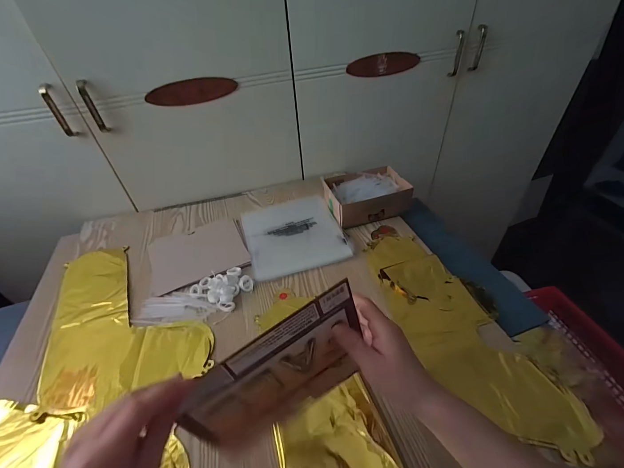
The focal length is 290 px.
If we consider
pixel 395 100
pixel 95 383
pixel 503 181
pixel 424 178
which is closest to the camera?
pixel 95 383

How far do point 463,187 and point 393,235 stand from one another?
1.00 metres

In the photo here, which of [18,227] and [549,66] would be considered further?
[549,66]

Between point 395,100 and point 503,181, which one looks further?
point 503,181

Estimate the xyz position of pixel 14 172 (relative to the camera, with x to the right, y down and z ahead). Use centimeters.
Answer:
(-88.9, -18.3, 87.7)

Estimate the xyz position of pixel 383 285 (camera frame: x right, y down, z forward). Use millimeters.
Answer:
(138, 99, 562)

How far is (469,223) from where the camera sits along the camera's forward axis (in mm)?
1471

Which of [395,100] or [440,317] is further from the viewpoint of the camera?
[395,100]

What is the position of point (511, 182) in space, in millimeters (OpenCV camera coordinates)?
(865, -224, 1268)

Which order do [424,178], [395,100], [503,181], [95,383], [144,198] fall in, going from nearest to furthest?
[95,383]
[144,198]
[395,100]
[424,178]
[503,181]

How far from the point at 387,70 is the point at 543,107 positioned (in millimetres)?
761

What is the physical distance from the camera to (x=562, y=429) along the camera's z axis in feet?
1.22

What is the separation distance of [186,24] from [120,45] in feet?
0.67

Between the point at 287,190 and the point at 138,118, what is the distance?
15.72 inches

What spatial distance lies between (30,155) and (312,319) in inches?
43.74

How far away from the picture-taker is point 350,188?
73.4 centimetres

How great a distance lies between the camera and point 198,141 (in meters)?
0.73

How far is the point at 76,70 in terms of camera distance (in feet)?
2.52

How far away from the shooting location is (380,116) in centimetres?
93.9

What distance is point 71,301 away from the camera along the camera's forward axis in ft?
1.89

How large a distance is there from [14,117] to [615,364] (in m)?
1.81

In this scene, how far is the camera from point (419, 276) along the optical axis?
1.860 feet

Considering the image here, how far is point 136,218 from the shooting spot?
76.4 cm
